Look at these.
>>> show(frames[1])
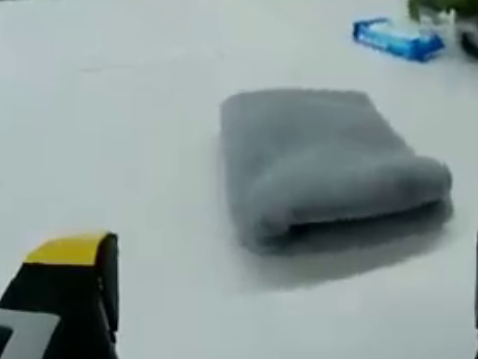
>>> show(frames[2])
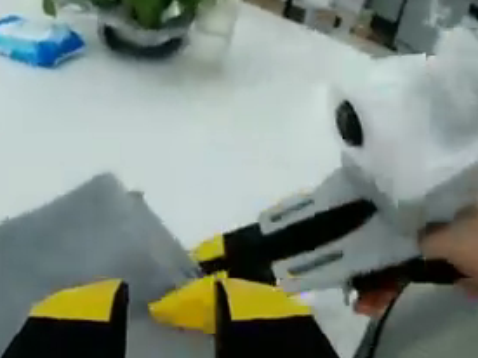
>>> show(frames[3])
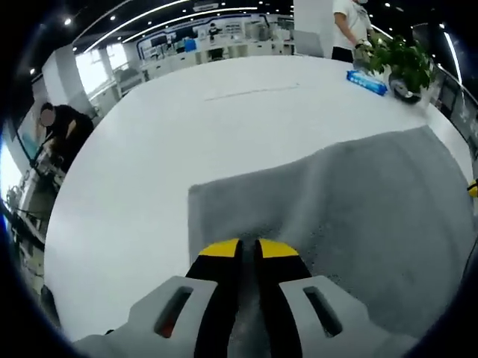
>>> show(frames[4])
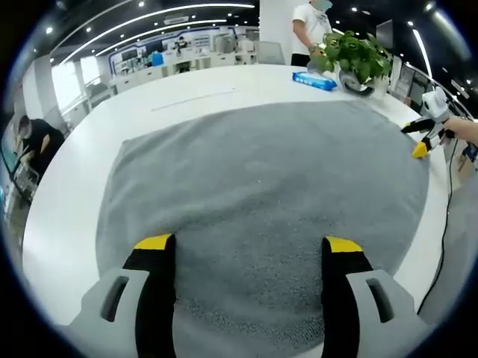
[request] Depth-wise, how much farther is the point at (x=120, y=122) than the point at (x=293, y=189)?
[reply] 14.9cm
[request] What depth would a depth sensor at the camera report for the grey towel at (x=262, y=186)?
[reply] 15.9cm
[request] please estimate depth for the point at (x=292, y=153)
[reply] 19.7cm
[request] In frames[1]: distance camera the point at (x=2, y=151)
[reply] 34.4cm
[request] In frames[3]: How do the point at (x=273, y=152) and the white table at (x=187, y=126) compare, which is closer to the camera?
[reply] the point at (x=273, y=152)
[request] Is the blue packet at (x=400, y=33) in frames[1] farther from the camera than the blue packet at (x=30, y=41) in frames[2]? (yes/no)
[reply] yes
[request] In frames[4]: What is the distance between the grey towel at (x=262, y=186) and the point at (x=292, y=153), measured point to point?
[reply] 6.9cm
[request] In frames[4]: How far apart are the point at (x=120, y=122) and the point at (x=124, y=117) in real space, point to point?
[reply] 4.2cm
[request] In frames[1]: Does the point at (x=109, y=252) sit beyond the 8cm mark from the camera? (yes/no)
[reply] yes
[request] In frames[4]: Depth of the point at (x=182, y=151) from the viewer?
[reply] 20.3cm
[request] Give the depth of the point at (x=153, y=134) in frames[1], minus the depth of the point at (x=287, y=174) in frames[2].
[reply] -7.3cm
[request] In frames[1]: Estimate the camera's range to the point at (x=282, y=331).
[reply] 21.6cm
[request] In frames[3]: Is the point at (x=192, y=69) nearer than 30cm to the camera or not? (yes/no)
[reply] no
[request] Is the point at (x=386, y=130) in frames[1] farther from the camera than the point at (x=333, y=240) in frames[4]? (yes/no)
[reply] yes
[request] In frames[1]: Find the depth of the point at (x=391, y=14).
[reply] 90.0cm
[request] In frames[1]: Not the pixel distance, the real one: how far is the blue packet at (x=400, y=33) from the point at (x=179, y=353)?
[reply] 64.5cm
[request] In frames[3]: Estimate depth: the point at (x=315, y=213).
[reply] 12.9cm
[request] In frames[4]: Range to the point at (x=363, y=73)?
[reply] 37.3cm
